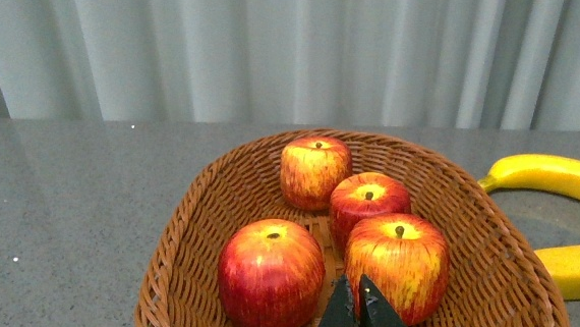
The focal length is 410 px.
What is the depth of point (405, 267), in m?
0.24
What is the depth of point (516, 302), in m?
0.24
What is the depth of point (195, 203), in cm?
31.4
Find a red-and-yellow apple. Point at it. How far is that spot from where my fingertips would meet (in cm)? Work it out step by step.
Where the fingertips would meet: pixel (344, 282), depth: about 10.2 cm
Red-and-yellow apple: pixel (272, 267), depth: about 23.8 cm
Ahead = object depth - fingertip depth = 23.8 - 10.2 = 13.6 cm
Right of the fingertips: about -3.1 cm
Down from the fingertips: about 2.0 cm
Total distance = sqrt(ahead^2 + right^2 + down^2) = sqrt(13.6^2 + (-3.1)^2 + 2.0^2) = 14.1 cm
